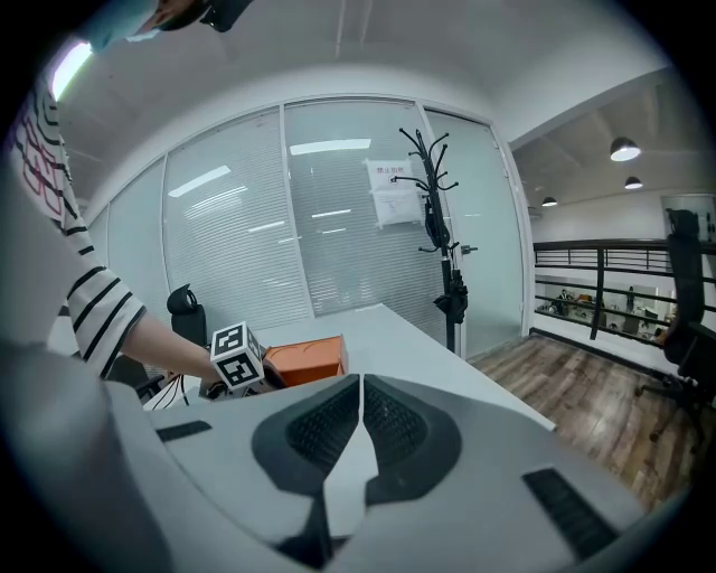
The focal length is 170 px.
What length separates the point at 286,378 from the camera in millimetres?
372

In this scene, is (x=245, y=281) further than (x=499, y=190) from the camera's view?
No

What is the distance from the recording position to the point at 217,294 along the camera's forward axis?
0.95 m

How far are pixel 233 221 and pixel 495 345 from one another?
8.291 ft

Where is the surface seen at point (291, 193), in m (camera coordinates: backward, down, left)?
(-0.966, -0.641, 0.455)

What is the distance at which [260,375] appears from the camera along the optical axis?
23.4 cm

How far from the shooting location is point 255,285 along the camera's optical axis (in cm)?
99.0

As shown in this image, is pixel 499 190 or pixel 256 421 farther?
pixel 499 190

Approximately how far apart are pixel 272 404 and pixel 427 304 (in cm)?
125.5

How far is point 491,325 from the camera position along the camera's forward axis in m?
1.40

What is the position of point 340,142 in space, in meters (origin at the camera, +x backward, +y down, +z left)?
(-0.965, -1.054, 0.145)

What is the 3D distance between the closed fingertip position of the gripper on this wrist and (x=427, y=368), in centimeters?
34.6

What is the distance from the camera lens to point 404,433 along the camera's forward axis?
0.06 metres

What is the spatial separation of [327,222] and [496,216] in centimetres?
154.8

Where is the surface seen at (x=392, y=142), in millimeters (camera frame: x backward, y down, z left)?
(-1014, -1114, -233)

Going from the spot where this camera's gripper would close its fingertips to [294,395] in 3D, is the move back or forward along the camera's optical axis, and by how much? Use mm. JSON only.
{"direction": "back", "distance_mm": 34}

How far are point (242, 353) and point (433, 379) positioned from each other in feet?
1.23

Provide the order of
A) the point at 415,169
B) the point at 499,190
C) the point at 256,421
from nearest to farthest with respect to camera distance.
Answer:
the point at 256,421
the point at 415,169
the point at 499,190

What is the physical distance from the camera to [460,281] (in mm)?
794

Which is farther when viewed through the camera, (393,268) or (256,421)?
(393,268)

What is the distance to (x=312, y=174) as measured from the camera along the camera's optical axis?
970 mm

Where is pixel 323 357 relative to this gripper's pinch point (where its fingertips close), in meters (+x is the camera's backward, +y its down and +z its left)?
(-0.295, 0.114, 0.086)

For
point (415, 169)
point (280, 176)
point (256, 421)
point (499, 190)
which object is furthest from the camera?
point (499, 190)

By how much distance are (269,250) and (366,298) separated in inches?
27.87

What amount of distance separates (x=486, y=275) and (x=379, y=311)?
3.690 ft

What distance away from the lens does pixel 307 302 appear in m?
1.05

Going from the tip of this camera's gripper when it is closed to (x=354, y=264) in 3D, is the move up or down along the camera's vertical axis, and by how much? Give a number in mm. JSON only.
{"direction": "up", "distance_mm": 224}
